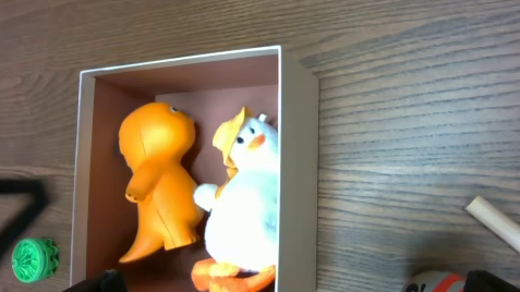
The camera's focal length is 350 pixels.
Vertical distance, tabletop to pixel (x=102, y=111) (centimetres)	7
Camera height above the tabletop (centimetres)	30
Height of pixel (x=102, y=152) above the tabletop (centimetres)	7
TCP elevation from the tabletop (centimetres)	21
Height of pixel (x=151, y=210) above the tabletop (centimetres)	6
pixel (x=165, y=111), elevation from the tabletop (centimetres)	5
